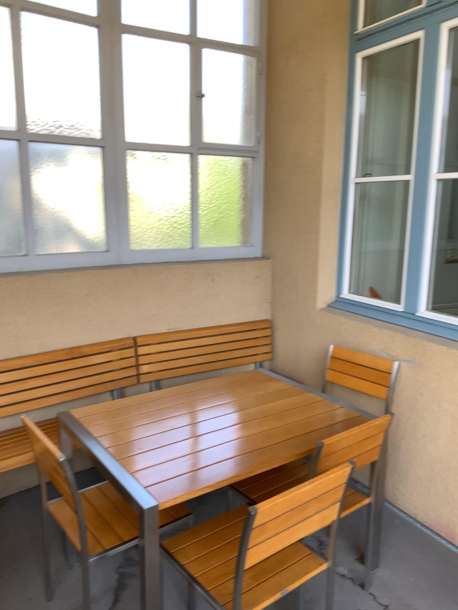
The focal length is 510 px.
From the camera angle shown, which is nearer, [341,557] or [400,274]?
[341,557]

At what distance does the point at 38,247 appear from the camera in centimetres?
303

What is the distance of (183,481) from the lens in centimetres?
171

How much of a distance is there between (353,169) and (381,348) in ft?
3.90

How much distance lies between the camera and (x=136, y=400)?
2.44 meters

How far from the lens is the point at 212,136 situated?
11.6 ft

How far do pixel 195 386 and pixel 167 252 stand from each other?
1.17m

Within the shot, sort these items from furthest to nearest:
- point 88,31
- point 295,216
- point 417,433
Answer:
point 295,216 > point 88,31 > point 417,433

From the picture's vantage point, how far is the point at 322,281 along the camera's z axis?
3.35 meters

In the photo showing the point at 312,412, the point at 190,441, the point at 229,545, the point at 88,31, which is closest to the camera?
the point at 229,545

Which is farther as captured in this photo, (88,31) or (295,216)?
(295,216)

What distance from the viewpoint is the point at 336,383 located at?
3059mm

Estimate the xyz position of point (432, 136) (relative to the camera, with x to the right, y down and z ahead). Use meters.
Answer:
(1.07, -0.85, 2.66)

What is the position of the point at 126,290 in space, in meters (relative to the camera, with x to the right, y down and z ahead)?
(-0.65, -0.05, 3.26)

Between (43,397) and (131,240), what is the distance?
1.14 meters

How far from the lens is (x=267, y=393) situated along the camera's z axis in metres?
2.54

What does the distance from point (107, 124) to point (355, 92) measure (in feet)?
5.10

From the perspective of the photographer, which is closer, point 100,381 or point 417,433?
point 417,433

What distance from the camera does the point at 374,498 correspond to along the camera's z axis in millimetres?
2428

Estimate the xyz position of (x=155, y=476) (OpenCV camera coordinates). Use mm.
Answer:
(-248, 607, 1730)

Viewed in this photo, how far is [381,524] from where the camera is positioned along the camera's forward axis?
274cm

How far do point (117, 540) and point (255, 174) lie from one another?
2.67 meters

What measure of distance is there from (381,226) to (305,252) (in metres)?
0.65
